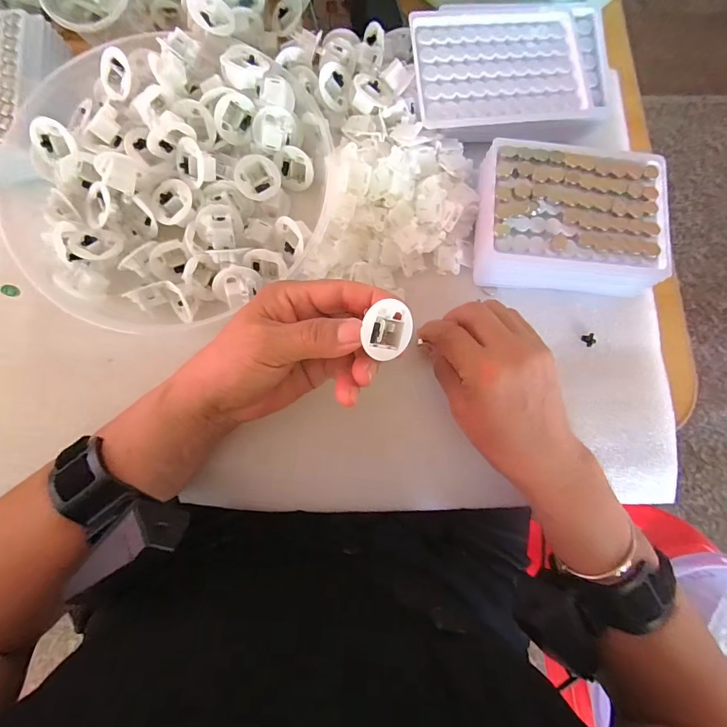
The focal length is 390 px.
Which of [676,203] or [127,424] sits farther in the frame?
[676,203]

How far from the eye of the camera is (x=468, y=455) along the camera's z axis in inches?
11.16

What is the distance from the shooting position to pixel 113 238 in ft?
0.944

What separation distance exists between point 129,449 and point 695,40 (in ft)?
6.231

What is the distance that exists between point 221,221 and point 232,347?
0.379 feet

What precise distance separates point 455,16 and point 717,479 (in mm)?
1228

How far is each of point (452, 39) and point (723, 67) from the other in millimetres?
1630

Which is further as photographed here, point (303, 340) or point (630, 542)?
point (630, 542)

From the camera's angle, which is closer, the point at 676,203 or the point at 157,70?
the point at 157,70

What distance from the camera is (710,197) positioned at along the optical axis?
114.9 cm

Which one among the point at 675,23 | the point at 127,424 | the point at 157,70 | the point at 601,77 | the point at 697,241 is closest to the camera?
the point at 127,424

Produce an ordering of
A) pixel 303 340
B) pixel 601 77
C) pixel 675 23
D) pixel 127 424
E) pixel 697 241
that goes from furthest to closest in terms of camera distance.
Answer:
pixel 675 23 → pixel 697 241 → pixel 601 77 → pixel 127 424 → pixel 303 340

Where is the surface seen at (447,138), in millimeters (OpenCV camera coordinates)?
(66, -178, 312)

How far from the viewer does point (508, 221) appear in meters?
0.280

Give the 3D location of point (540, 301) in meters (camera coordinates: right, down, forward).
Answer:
(0.141, -0.049, 0.313)

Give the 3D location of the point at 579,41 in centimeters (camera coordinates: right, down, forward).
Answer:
(17.3, -25.7, 31.4)

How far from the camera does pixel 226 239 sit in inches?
11.24

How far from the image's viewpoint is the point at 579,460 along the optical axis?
0.812 feet

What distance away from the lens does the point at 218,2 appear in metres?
0.292

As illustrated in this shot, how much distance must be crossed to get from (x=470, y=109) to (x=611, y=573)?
1.089ft

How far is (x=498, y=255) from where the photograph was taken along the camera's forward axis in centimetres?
28.3

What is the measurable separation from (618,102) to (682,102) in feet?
4.304

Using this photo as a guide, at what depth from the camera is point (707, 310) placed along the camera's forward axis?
43.60 inches
